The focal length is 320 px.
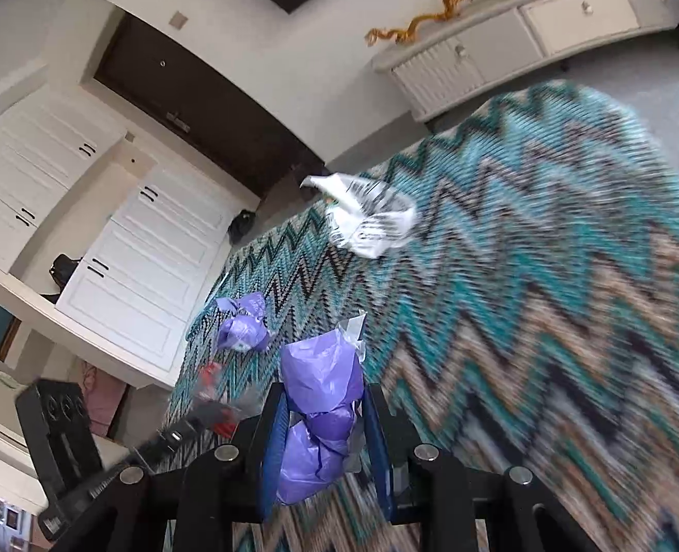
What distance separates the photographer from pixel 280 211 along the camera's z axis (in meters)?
2.102

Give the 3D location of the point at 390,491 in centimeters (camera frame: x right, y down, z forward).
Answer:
(1.3, 5.3, 6.5)

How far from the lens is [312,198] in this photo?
1824 mm

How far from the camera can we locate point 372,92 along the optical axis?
134.7 centimetres

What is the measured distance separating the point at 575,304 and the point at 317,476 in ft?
0.478

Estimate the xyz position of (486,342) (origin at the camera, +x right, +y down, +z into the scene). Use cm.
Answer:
(8.0, 3.4, 15.6)

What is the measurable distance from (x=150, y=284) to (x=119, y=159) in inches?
48.23

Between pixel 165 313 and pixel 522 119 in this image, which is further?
pixel 165 313

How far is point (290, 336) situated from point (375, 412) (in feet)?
0.650

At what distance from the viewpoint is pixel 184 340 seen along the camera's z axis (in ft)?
6.158

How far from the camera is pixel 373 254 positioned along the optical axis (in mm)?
234

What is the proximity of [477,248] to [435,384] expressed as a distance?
0.093 m

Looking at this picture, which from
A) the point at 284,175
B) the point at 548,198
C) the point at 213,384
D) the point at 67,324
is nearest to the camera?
the point at 548,198

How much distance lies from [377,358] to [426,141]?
0.232m

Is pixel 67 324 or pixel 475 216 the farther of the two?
pixel 67 324

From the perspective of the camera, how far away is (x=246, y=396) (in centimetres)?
28.4

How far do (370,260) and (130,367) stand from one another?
189.7cm

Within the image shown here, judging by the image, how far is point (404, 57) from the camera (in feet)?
3.197

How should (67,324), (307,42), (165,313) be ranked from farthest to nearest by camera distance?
(165,313) > (67,324) > (307,42)

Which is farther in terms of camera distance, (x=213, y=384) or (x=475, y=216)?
(x=213, y=384)

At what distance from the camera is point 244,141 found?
2232mm

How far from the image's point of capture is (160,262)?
1922mm

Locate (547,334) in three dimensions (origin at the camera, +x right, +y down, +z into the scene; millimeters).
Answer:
(105, 26, 133)
